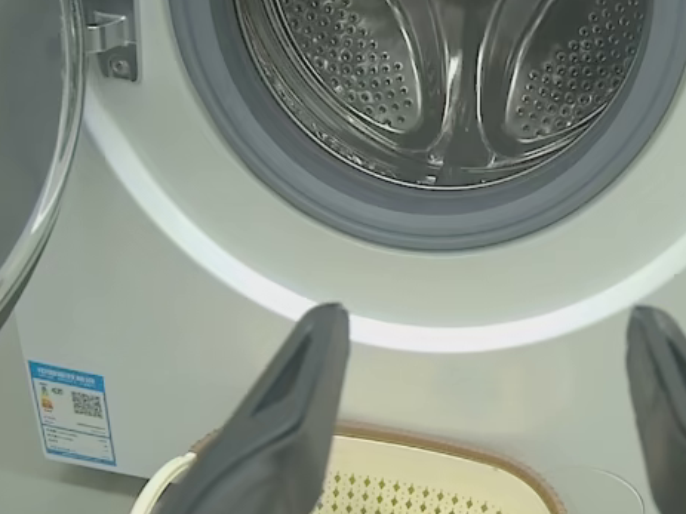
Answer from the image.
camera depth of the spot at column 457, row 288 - 52.6 cm
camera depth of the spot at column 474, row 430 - 56.3 cm
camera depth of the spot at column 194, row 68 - 48.5 cm
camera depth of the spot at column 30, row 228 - 35.3 cm
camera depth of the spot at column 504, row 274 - 51.1 cm
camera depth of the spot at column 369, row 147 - 51.7 cm
